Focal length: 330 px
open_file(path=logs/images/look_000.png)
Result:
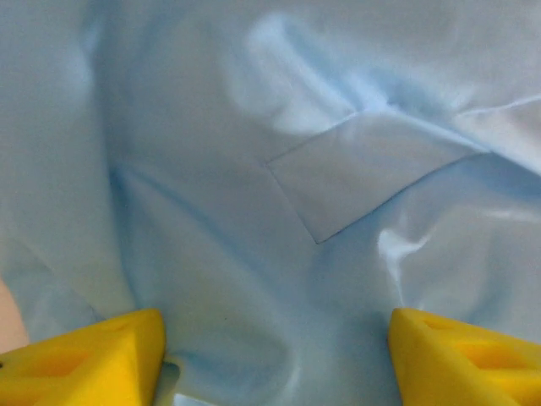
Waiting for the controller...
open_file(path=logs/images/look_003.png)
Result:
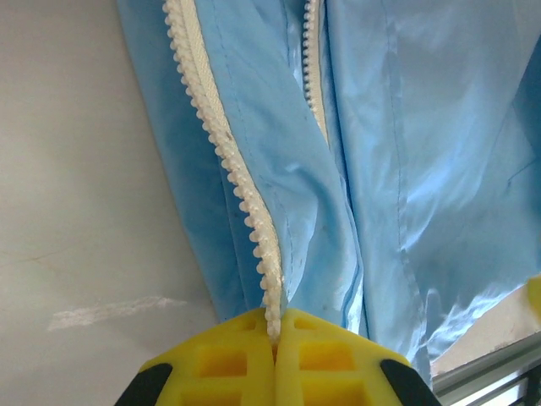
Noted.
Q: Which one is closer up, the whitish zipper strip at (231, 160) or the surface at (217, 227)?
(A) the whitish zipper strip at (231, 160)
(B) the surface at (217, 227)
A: A
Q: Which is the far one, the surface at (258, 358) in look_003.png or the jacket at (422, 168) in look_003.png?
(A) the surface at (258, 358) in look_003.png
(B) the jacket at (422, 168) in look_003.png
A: B
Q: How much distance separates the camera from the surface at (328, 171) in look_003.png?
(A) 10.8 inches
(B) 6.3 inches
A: B
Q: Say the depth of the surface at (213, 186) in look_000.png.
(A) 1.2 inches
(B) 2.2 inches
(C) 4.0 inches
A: C
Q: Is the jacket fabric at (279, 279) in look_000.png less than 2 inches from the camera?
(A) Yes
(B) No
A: B
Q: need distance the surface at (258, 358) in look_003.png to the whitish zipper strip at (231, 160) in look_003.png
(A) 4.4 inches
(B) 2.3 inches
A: B
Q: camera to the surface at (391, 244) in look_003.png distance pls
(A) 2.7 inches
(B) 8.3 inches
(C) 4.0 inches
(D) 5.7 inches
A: B
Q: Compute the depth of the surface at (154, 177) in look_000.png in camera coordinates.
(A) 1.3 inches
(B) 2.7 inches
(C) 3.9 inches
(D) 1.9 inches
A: C
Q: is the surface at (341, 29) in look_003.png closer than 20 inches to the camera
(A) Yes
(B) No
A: A
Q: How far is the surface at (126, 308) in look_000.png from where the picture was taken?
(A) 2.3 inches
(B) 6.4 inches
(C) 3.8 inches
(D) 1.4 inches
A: C
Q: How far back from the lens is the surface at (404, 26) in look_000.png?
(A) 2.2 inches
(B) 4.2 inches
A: B
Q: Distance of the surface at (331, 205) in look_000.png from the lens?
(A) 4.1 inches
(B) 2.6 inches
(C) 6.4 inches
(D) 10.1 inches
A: A
